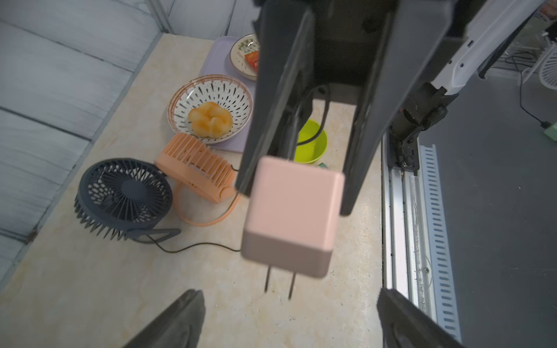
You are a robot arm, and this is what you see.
If the camera had to dodge the dark desk fan near (123, 195), which way should it dodge, left or right? right
Which direction, left or right, should a viewer glance to move from the pink plug over to the peach fan near (196, 165) in this picture? left
Shove the pink plug toward the dark desk fan near (123, 195): does it go right or left in this picture? left
In a depth map coloured red for near and blue for far, would the dark desk fan near (123, 195) be redder than the pink plug? no
